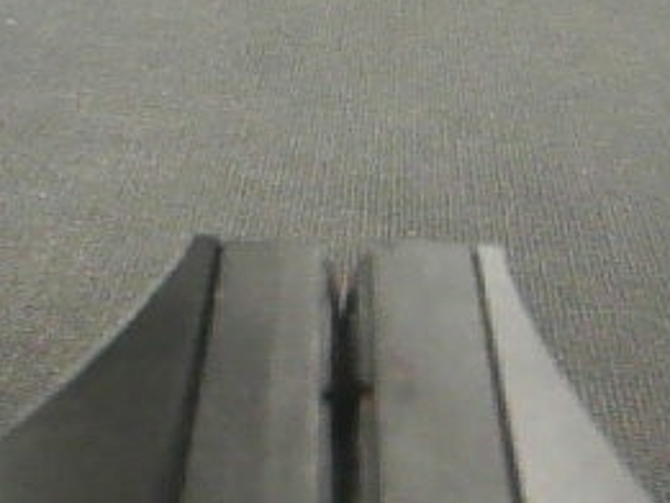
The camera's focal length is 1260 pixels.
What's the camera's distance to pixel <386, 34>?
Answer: 22.3 in.
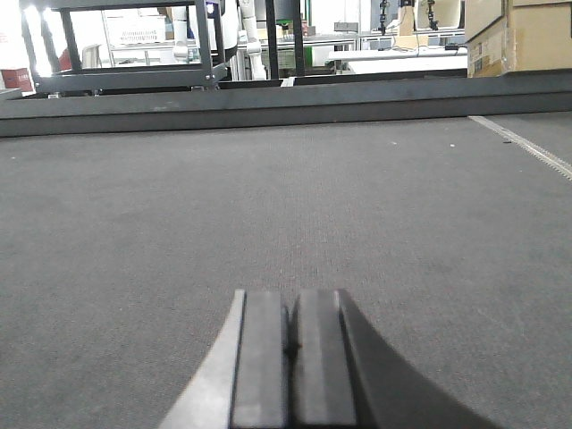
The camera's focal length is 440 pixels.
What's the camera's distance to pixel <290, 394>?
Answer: 3.1 in.
